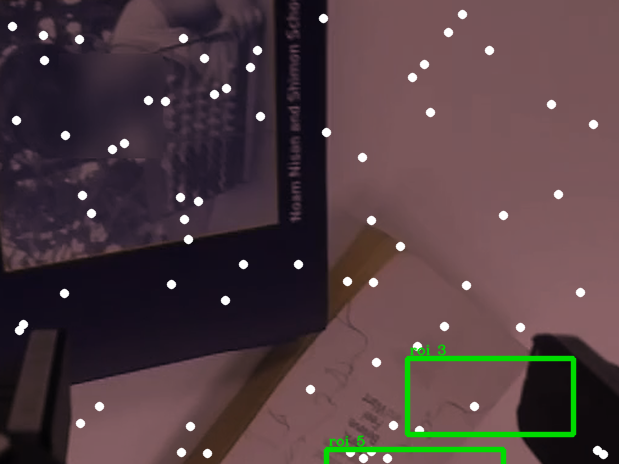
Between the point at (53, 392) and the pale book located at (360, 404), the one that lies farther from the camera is the pale book located at (360, 404).
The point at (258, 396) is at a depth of 0.495 m.
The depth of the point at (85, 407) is 0.461 m.
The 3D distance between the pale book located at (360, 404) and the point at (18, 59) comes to 0.297 m.
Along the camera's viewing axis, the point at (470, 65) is 0.514 m out.
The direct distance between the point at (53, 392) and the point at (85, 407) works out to 0.353 m.
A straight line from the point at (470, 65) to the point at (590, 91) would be 0.088 m long.
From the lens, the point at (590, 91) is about 0.558 m away.
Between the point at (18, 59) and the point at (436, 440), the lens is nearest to the point at (18, 59).
